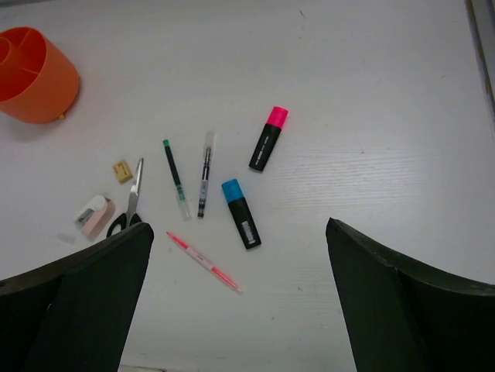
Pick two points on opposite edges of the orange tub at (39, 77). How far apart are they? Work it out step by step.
True size: about 15.0 cm
Edges: (39, 32), (39, 123)
Size in the image = 123 - 32 = 91 px
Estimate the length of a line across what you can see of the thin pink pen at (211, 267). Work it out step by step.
True size: about 14.5 cm
Edges: (167, 232), (242, 292)
Size in the image = sqrt((242 - 167)^2 + (292 - 232)^2) = 96 px
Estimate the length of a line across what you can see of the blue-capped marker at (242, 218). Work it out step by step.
True size: about 10.5 cm
Edges: (228, 180), (254, 247)
Size in the image = sqrt((254 - 228)^2 + (247 - 180)^2) = 72 px
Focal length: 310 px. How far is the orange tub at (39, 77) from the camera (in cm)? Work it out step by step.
Depth = focal length * true size / size in the image = 310 * 15.0 / 91 = 51.1 cm
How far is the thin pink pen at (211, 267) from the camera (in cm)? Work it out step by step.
Depth = focal length * true size / size in the image = 310 * 14.5 / 96 = 46.8 cm
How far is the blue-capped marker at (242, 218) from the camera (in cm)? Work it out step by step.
Depth = focal length * true size / size in the image = 310 * 10.5 / 72 = 45.2 cm
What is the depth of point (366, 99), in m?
0.47
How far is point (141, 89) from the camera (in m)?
0.55
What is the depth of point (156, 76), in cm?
55.6
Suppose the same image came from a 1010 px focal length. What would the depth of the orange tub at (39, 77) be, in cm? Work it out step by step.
Depth = focal length * true size / size in the image = 1010 * 15.0 / 91 = 166.5 cm
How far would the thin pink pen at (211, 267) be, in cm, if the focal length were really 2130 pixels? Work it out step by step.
Depth = focal length * true size / size in the image = 2130 * 14.5 / 96 = 321.7 cm
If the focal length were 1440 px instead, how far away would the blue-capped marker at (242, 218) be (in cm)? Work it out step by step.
Depth = focal length * true size / size in the image = 1440 * 10.5 / 72 = 210.0 cm
